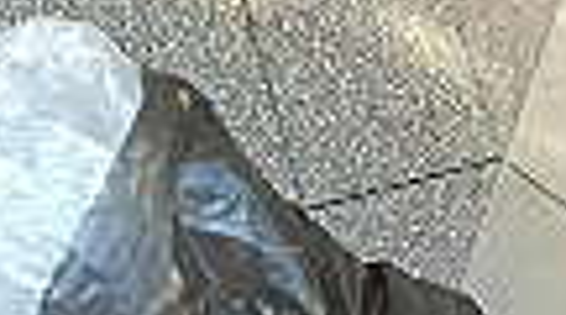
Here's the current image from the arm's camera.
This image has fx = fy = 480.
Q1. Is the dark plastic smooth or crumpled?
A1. The dark plastic is crumpled.

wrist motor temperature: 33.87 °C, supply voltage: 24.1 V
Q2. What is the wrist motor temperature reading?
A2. 33.87 °C

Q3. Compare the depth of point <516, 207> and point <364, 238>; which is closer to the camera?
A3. Looking at point <516, 207> and point <364, 238>, what sits nearer the lens is point <364, 238>.

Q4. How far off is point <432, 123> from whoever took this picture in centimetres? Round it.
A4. The distance from the camera to point <432, 123> is 117 centimeters.

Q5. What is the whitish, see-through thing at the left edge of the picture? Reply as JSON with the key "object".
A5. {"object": "translucent plastic sheet or bag"}

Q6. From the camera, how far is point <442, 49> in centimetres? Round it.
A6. Measured from the camera, point <442, 49> is 124 centimeters away.

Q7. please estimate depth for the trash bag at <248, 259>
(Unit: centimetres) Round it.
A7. The trash bag at <248, 259> appears at a camera distance of 13 centimeters.

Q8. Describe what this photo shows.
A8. Crumpled, shiny dark plastic lies on a floor, with a whitish translucent plastic piece beside it on the left. The floor is speckled grey with dark seams, and a smoother, paler area runs along the right side. The picture is rather blurry.

